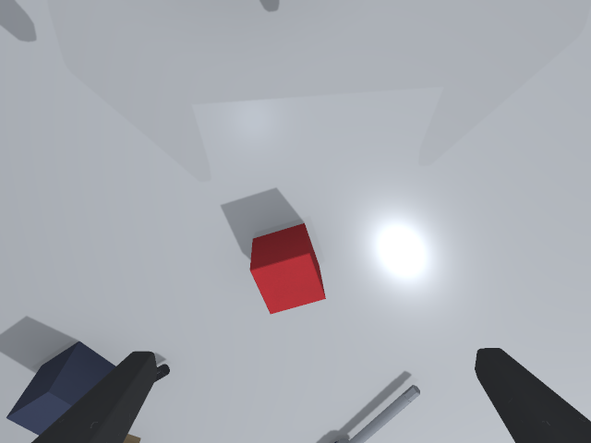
For the spot at (76, 358) versus the cube at (286, 269), the item nearer the tool tip is the cube at (286, 269).
The left/right gap between the gripper fingers and the spot at (4, 233) measures 170 mm left.
From the hand's current position, the block at (58, 387) is to the left.
